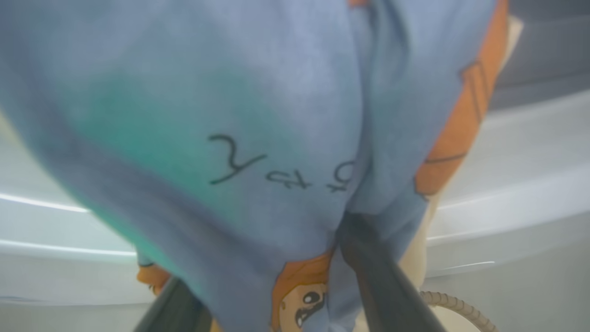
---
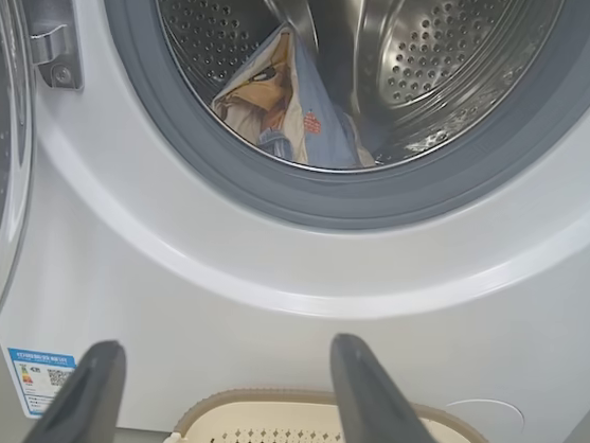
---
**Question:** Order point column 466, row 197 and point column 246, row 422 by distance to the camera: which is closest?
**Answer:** Depth-wise, of point column 466, row 197 and point column 246, row 422, the nearer is point column 466, row 197.

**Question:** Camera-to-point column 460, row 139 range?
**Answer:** The range from the camera to point column 460, row 139 is 39.4cm.

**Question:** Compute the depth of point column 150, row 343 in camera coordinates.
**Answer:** The distance from the camera to point column 150, row 343 is 43.0cm.

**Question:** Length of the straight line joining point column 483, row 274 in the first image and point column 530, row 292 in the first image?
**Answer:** The distance separating point column 483, row 274 in the first image and point column 530, row 292 in the first image is roughly 7.5cm.

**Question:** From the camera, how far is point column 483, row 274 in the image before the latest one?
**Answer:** The estimated depth of point column 483, row 274 in the image before the latest one from the camera is 30.9cm.

